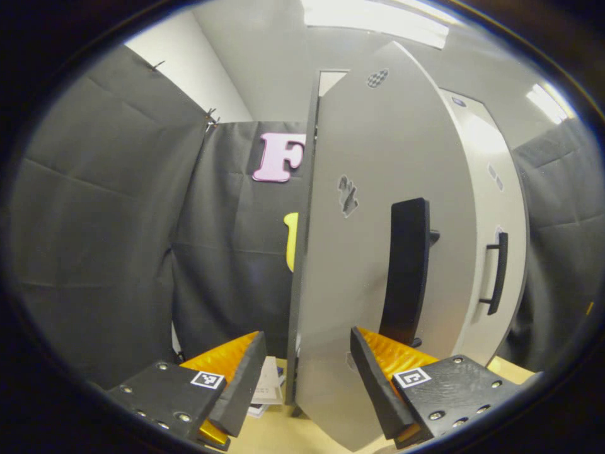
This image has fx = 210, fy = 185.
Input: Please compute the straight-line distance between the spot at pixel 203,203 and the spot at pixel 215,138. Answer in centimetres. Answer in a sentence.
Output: The distance separating the spot at pixel 203,203 and the spot at pixel 215,138 is roughly 46.7 centimeters.
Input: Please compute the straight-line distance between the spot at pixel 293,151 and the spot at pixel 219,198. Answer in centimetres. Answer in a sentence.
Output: The distance separating the spot at pixel 293,151 and the spot at pixel 219,198 is roughly 45.8 centimeters.
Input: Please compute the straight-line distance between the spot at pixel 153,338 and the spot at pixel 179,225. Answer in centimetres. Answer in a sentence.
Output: The distance separating the spot at pixel 153,338 and the spot at pixel 179,225 is roughly 63.7 centimeters.
